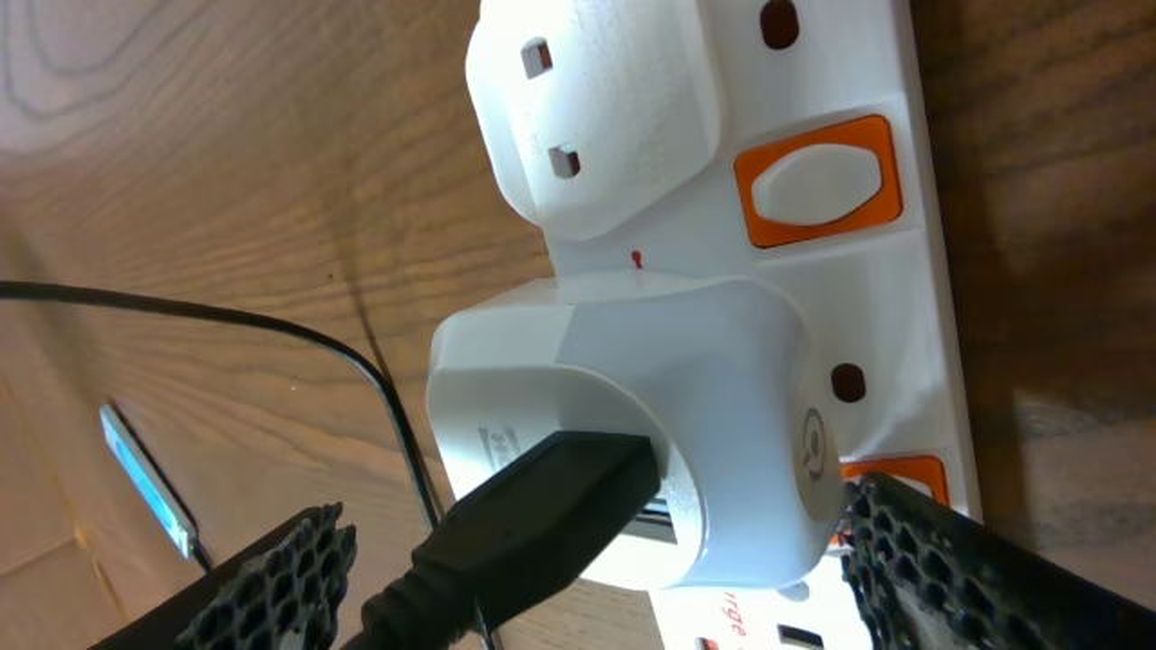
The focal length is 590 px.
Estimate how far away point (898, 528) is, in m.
0.078
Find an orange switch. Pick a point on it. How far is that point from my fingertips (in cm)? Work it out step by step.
Where the fingertips would meet: pixel (571, 536), depth ≈ 9.5 cm
Orange switch: pixel (860, 136), depth ≈ 8.4 cm
Forward = object depth − fingertip depth = 8.4 − 9.5 = -1.1 cm
Right of the fingertips ≈ 4.2 cm
Down from the fingertips ≈ -6.1 cm
Total distance = √(forward² + right² + down²) = √((-1.1)² + 4.2² + (-6.1)²) = 7.5 cm
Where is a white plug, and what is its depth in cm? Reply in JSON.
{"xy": [591, 78], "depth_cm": 9.8}
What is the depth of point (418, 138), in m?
0.169
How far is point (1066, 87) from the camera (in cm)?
8.4
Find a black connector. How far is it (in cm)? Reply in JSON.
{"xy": [524, 533], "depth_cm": 6.0}
